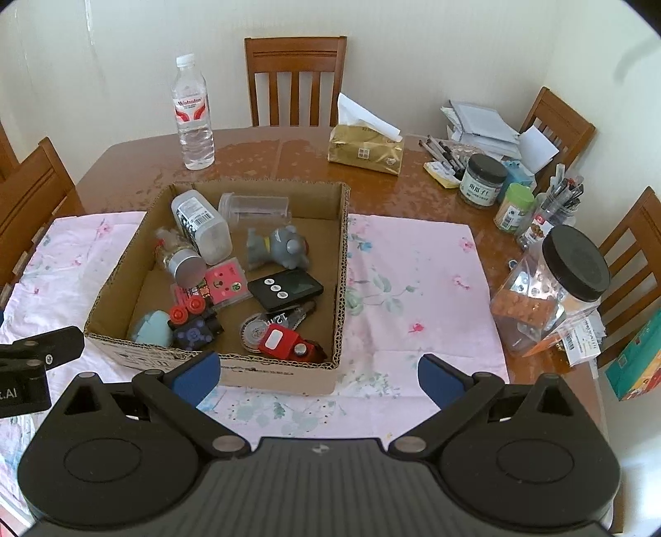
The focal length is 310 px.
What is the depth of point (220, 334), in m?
0.309
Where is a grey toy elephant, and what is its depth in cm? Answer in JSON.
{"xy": [283, 247], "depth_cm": 33.7}
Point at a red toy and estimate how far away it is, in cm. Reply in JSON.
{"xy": [281, 343], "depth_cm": 25.6}
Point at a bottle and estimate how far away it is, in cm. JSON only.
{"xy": [189, 88], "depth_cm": 39.4}
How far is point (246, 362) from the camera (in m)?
0.228
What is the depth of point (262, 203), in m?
0.371
